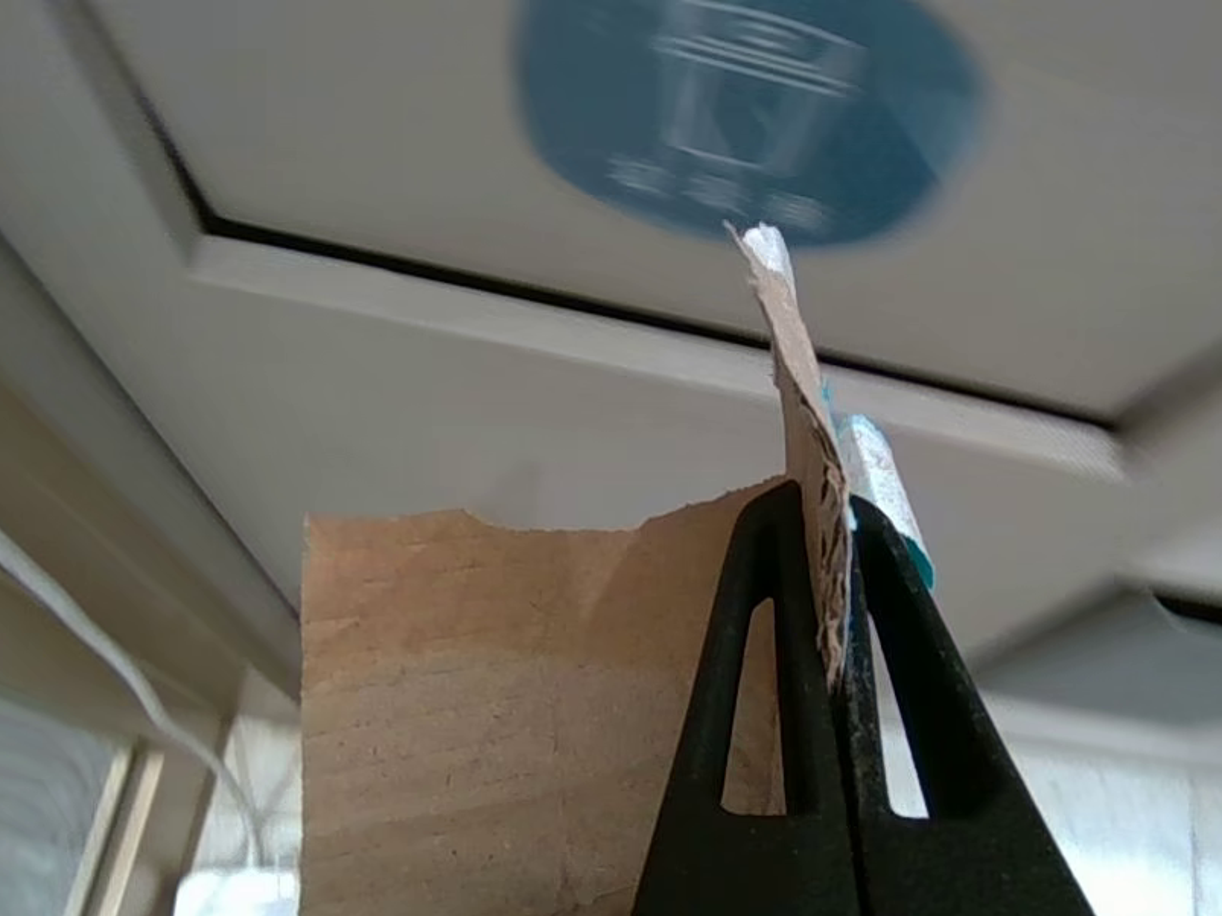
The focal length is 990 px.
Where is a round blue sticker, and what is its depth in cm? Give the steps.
Position in the image: (741, 111)
Edge pixels: (525, 124), (974, 124)
Size in pixels = 974 - 525 = 449 px
Physical size ≈ 10.2 cm
Depth = focal length · physical size / size in pixels = 990 · 10.2 / 449 = 22.5 cm
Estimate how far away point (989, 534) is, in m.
0.379
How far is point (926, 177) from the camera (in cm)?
22.4
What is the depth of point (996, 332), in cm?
28.2
